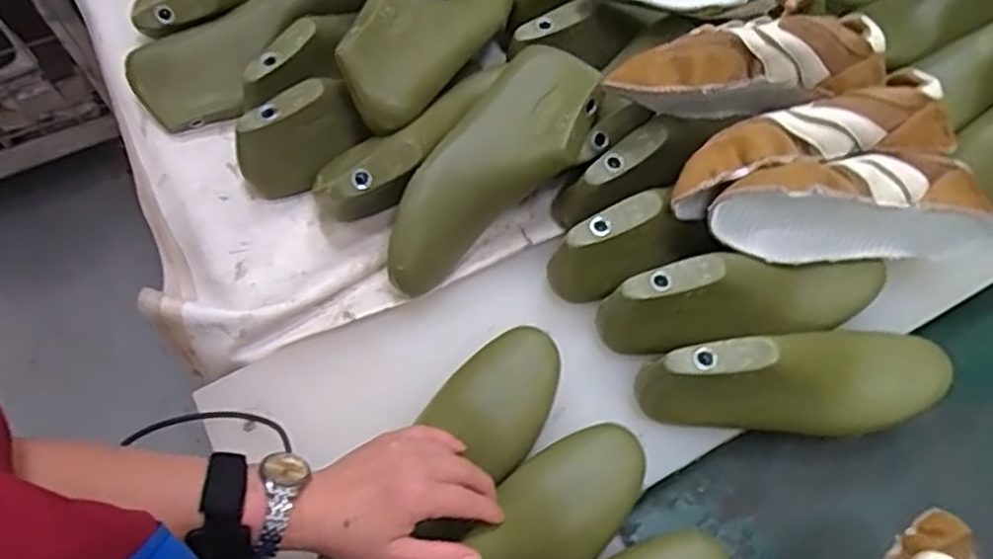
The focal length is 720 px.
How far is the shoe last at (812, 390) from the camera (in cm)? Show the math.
Opposite edges: (634, 382), (950, 382)
Physical size: about 24.4 cm
Size in the image = 950 - 634 = 316 px
Depth = focal length * physical size / size in the image = 720 * 24.4 / 316 = 55.6 cm
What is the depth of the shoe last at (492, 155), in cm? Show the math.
Opposite edges: (592, 65), (396, 289)
Physical size: about 25.7 cm
Size in the image = sqrt((592 - 396)^2 + (289 - 65)^2) = 298 px
Depth = focal length * physical size / size in the image = 720 * 25.7 / 298 = 62.1 cm
